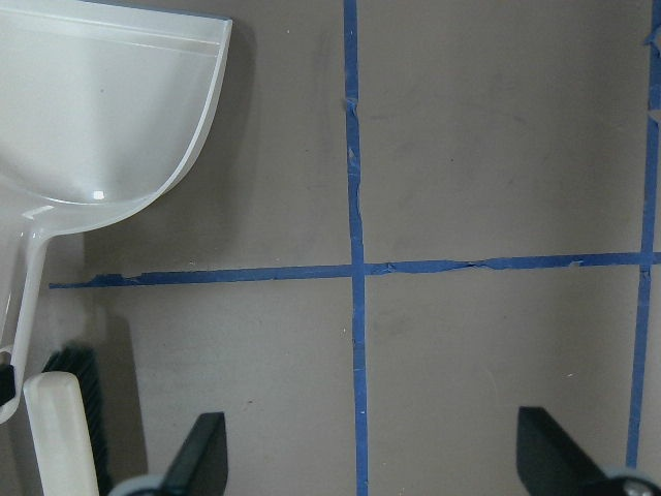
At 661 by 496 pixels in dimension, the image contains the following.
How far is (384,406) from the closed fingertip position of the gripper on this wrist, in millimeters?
263

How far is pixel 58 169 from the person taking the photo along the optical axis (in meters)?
0.374

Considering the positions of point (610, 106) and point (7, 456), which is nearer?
point (610, 106)

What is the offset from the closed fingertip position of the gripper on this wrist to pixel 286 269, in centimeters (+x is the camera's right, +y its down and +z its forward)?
(-4.9, -4.0, 23.0)

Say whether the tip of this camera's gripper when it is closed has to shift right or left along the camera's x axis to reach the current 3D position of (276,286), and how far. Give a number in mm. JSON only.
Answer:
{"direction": "left", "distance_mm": 58}

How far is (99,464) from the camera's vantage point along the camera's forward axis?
413 millimetres

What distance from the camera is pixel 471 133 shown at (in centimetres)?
37.6

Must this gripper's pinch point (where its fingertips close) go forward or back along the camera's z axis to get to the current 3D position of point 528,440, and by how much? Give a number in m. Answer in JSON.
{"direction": "back", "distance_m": 0.023}

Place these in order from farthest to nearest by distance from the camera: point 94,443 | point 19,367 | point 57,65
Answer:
point 94,443 → point 57,65 → point 19,367

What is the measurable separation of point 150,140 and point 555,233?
33.0 centimetres

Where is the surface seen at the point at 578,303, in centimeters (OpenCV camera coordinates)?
(20.4, 4.6, 39.9)

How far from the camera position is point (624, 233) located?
15.37 inches

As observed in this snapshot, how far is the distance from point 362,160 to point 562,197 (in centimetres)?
16.4

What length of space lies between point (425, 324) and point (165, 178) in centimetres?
24.0

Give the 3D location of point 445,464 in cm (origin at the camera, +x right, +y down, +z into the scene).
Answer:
(9.8, 18.9, 41.8)

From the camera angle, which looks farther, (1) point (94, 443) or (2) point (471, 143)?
(1) point (94, 443)

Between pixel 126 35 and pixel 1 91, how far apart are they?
106 mm

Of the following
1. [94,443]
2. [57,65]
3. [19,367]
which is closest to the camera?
[19,367]

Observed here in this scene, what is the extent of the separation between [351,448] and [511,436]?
139 mm

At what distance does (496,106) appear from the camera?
1.225 feet

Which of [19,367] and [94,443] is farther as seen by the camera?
[94,443]

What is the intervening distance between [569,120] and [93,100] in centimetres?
36.9

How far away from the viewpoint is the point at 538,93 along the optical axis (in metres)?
0.372

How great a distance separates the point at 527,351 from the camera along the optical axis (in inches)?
15.92

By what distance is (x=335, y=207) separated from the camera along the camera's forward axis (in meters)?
0.383

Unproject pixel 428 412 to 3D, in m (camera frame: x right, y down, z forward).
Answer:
(0.082, 0.141, 0.411)

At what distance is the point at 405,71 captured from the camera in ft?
1.208
